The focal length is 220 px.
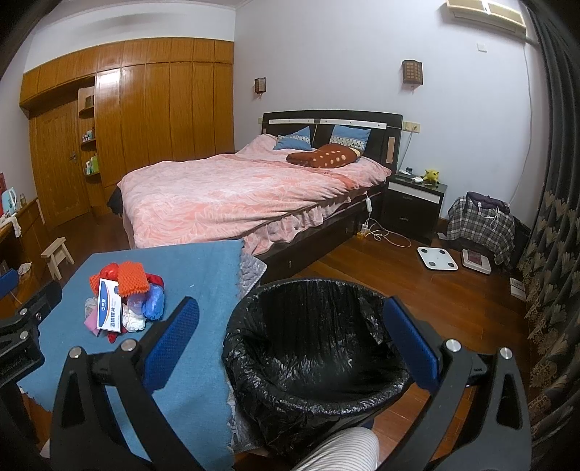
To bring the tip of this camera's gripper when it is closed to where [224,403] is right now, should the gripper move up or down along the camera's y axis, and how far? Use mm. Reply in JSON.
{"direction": "down", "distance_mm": 205}

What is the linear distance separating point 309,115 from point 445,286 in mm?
2265

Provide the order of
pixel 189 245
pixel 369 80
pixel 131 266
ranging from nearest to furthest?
pixel 131 266
pixel 189 245
pixel 369 80

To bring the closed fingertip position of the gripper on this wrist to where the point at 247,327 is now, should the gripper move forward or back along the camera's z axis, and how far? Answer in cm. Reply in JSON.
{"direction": "forward", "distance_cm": 23.2}

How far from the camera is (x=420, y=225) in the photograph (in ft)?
5.262

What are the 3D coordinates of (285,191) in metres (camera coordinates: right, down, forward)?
(-0.031, -0.237, 1.133)

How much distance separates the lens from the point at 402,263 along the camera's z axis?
4.650 feet

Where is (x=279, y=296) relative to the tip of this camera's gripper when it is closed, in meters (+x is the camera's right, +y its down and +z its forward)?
(-0.028, 0.093, 0.350)

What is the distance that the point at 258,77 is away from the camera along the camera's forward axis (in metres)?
2.679

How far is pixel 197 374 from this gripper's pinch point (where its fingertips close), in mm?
289

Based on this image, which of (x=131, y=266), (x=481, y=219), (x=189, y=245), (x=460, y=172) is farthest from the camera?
(x=460, y=172)

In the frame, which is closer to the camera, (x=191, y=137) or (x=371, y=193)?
(x=371, y=193)

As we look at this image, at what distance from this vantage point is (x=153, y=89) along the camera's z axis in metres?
2.176

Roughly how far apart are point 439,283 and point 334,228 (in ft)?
2.668

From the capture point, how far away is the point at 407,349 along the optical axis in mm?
87

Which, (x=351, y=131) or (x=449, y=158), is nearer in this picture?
(x=449, y=158)

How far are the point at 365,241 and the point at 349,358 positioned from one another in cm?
132.8

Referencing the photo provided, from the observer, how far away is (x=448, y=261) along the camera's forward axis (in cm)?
137.4

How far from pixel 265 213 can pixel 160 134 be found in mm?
2764

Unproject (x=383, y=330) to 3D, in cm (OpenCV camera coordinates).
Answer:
(19.8, 19.9, 41.9)

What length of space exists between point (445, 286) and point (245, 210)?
129.2 cm

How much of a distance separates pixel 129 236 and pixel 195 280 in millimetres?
1265

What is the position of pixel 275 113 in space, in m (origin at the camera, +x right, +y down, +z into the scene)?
(-0.221, -1.701, 2.695)

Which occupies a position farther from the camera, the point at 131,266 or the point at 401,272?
the point at 401,272

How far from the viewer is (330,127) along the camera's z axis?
2.172 m

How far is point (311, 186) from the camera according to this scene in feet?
4.076

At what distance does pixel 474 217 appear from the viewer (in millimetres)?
1312
